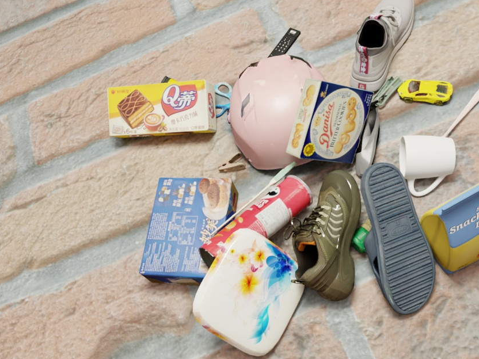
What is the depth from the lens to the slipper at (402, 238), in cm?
91.3
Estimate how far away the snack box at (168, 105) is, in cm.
115.8
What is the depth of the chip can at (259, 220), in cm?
96.6
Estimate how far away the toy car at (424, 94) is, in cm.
107.5
